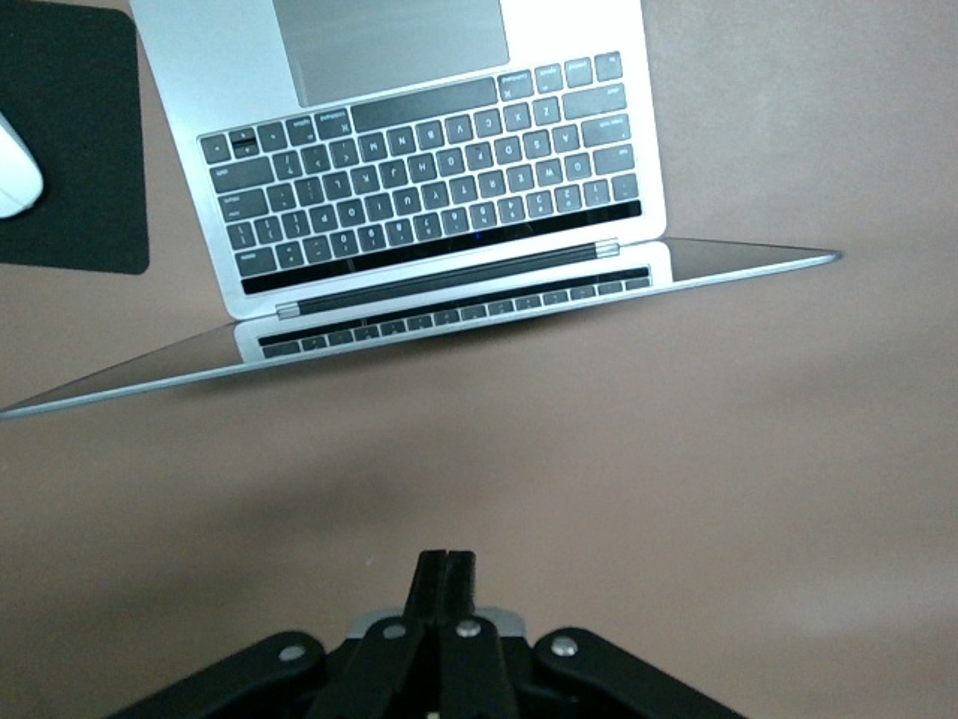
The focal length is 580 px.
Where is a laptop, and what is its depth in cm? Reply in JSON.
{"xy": [394, 153], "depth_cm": 36.7}
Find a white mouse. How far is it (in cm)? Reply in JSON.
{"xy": [15, 193], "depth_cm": 36.5}
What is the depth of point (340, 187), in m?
0.373
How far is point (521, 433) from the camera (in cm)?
42.2
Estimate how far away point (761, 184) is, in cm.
38.0
